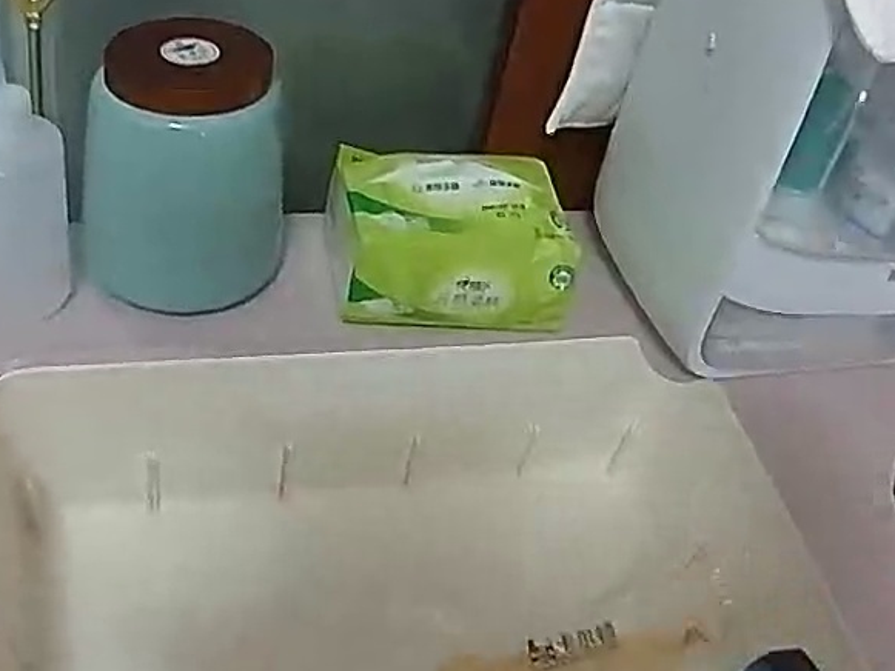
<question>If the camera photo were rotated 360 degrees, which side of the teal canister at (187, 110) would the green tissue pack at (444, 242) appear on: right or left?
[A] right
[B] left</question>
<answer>[A]</answer>
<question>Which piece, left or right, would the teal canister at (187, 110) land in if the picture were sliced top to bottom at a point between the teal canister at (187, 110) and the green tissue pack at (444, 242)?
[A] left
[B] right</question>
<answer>[A]</answer>
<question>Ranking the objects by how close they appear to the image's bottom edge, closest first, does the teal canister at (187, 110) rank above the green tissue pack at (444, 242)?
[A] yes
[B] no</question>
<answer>[B]</answer>
